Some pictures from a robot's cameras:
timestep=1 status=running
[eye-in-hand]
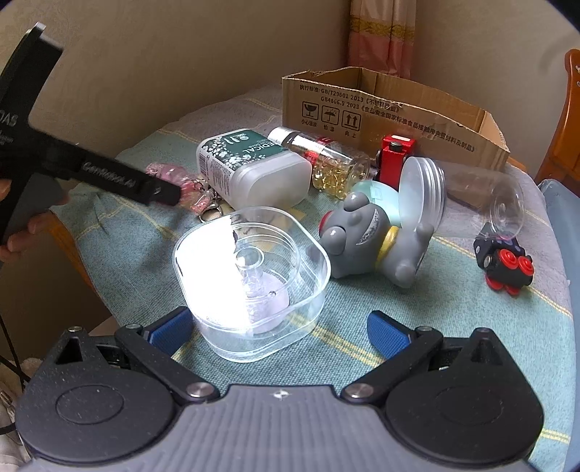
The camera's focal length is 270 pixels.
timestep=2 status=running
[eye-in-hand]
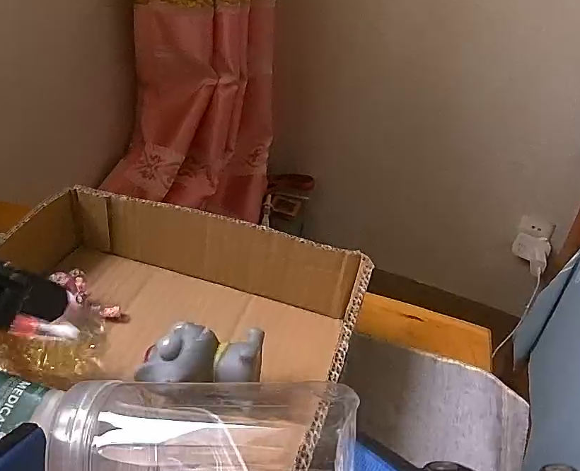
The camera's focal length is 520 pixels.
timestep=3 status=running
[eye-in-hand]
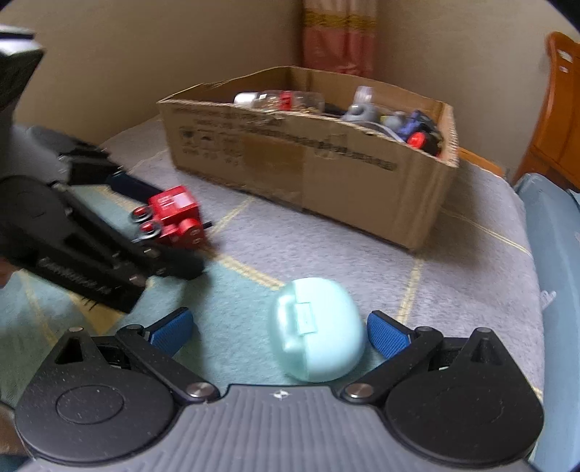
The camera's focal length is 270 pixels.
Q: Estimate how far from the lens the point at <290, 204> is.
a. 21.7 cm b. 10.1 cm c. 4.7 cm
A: a
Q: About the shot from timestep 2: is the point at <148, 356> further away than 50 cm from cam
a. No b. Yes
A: a
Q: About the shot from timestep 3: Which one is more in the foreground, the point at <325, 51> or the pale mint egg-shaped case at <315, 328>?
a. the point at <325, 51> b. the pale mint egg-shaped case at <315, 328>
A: b
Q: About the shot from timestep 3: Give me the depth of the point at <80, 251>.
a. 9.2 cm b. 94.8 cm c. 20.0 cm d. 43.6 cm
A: a
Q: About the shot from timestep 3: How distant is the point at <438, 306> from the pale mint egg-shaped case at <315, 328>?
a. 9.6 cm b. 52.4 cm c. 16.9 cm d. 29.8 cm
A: a
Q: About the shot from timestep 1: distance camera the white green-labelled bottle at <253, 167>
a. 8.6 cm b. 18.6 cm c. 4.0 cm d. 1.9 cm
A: b
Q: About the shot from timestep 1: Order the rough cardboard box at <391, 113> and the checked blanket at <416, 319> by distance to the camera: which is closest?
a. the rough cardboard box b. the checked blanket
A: b
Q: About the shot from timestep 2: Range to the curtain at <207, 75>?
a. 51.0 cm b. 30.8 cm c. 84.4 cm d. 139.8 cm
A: c
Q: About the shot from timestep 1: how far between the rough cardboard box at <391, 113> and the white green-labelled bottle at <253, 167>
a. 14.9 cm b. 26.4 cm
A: a
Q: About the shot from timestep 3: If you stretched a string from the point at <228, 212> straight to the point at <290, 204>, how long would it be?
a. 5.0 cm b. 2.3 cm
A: a
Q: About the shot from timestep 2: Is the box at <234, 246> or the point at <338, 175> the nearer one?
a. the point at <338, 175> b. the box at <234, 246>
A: b
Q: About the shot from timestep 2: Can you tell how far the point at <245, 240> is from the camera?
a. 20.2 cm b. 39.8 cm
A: b
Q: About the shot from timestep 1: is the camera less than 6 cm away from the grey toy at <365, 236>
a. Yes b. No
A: b
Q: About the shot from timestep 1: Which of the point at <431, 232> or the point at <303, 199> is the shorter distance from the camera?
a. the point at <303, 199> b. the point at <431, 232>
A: b
